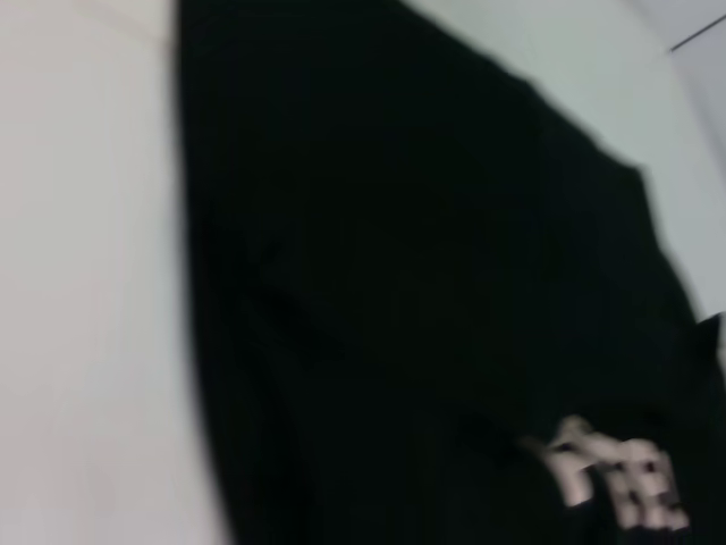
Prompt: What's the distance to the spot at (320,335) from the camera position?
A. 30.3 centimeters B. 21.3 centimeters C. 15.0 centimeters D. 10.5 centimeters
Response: A

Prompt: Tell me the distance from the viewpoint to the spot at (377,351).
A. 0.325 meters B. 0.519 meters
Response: A

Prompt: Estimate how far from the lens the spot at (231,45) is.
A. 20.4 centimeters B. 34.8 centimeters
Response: B

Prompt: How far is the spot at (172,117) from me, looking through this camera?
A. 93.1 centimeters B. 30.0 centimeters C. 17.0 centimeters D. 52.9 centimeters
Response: B

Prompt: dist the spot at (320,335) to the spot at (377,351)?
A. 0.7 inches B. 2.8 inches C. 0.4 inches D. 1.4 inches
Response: D

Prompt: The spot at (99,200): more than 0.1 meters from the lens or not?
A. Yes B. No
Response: A

